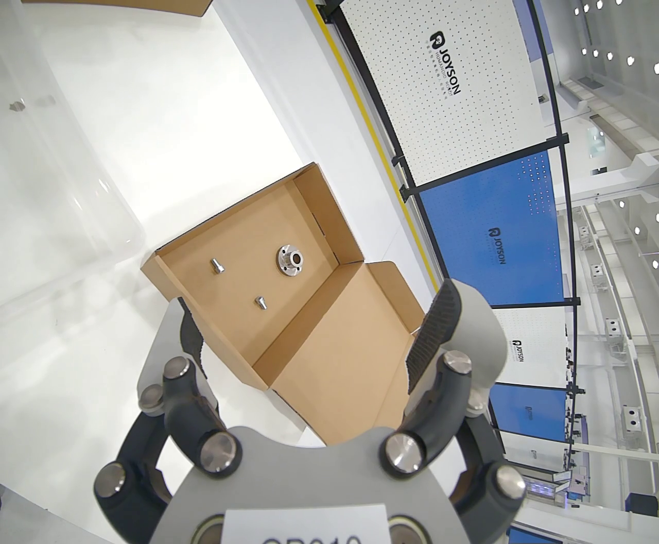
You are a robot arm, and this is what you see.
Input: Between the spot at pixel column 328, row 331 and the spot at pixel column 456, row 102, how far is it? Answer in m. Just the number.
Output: 1.77
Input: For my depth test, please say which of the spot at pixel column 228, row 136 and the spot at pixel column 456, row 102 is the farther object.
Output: spot at pixel column 456, row 102
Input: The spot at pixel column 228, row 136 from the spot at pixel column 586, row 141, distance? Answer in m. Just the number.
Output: 2.64
